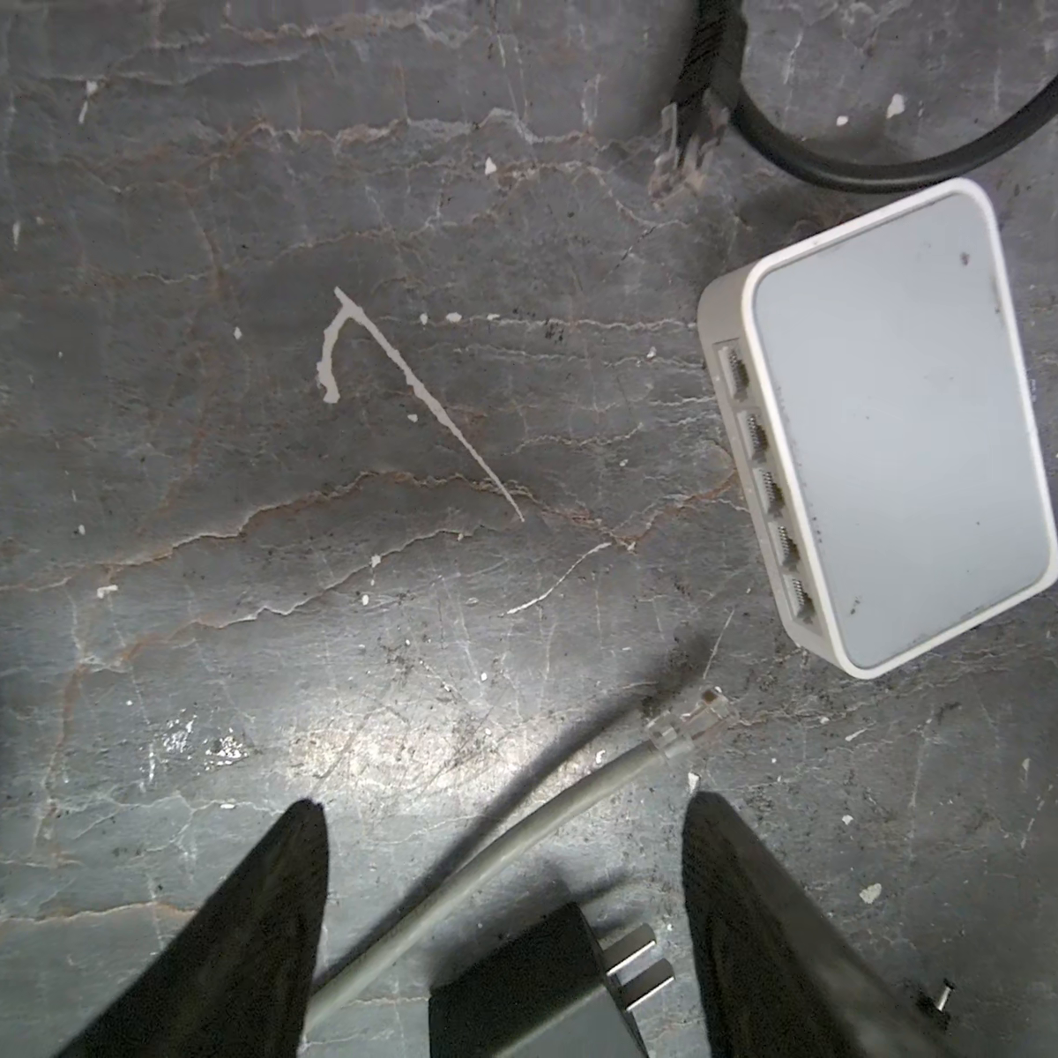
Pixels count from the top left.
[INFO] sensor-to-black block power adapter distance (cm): 15.5
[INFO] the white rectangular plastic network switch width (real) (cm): 7.4
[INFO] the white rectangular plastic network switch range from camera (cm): 14.5
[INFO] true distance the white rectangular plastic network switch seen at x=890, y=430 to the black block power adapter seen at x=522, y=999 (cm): 16.6
